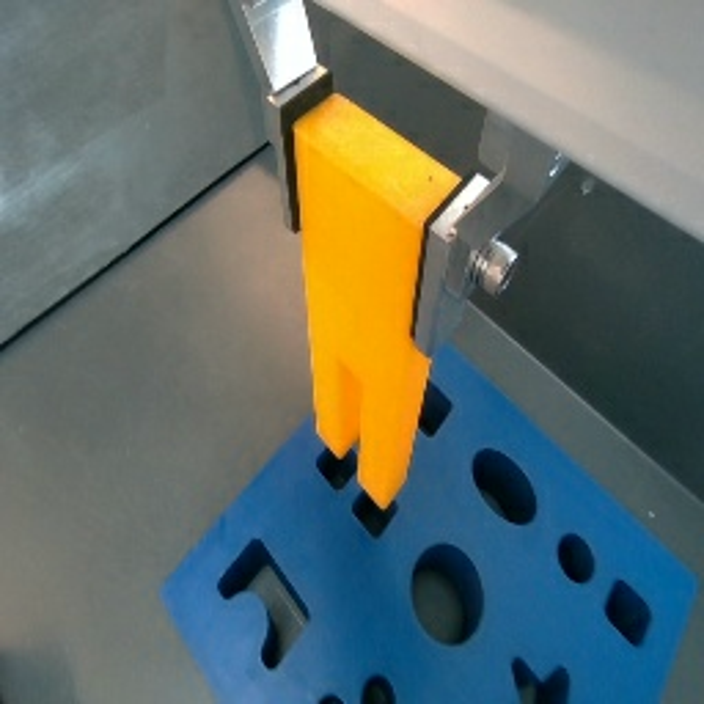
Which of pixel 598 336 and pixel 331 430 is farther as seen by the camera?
pixel 598 336

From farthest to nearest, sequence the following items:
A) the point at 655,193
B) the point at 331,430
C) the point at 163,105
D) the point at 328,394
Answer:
1. the point at 163,105
2. the point at 331,430
3. the point at 328,394
4. the point at 655,193

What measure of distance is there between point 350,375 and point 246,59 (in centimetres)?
42.2

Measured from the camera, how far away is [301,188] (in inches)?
5.51

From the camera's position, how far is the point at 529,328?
0.37 m

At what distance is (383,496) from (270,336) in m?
0.20

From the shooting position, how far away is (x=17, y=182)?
38.3cm

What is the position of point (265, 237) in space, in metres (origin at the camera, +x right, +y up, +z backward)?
(-0.081, 0.087, -0.439)

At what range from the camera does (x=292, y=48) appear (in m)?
0.13

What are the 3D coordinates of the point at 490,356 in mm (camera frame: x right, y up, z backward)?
(130, -3, -379)

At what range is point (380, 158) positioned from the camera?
120 millimetres

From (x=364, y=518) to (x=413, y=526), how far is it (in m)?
0.05

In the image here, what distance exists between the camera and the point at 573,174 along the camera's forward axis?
0.31 m

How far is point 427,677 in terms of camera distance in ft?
0.75

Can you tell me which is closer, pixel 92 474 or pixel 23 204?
pixel 92 474

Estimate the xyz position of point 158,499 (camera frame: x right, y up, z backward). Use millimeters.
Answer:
(-139, -83, -320)

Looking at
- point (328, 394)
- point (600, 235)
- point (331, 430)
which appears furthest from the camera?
point (600, 235)

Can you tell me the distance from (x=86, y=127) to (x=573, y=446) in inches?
19.33

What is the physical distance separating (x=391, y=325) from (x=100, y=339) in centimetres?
33.7

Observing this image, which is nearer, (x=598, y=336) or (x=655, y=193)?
(x=655, y=193)

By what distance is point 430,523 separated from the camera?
0.27 m

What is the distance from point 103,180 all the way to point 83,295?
0.09m

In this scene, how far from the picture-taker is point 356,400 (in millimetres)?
209
